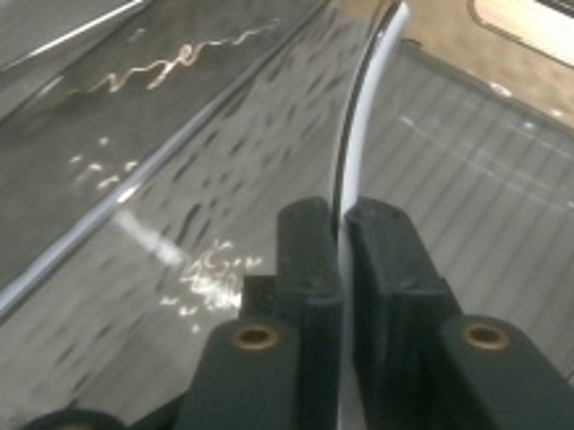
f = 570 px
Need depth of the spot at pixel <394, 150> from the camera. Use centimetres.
27.6
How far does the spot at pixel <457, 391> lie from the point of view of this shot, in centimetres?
6.3
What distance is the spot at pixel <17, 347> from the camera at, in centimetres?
17.4
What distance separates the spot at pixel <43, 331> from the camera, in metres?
0.182
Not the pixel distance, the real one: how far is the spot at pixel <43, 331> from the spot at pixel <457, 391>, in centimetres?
15.5
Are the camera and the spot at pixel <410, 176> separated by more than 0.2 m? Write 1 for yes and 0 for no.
1
